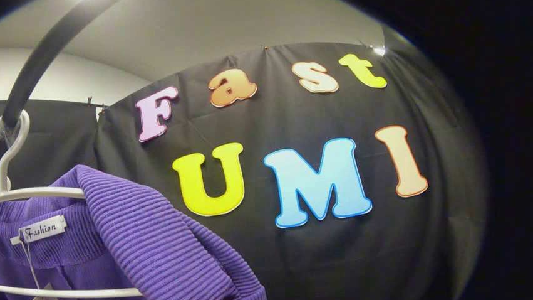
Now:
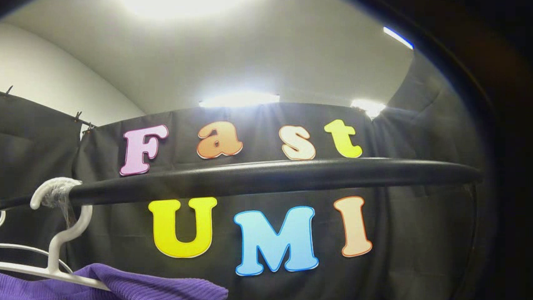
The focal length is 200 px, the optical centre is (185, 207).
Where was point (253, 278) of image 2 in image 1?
[297, 230]
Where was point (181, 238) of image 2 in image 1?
[211, 193]
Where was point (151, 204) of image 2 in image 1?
[174, 163]
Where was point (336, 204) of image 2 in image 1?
[378, 135]
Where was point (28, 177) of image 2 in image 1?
[51, 165]
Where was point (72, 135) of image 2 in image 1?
[89, 119]
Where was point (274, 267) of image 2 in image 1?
[319, 214]
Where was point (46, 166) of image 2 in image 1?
[67, 151]
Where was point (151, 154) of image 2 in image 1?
[165, 115]
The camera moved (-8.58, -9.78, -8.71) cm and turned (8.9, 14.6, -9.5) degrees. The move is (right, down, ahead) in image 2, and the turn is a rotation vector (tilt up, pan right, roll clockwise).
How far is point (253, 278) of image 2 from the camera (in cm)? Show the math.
In image 1: (297, 230)
Lens distortion: too large to triangulate
Depth ~ 79.2 cm
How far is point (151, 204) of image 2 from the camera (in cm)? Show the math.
In image 1: (174, 163)
Lens distortion: too large to triangulate
Depth ~ 104.3 cm
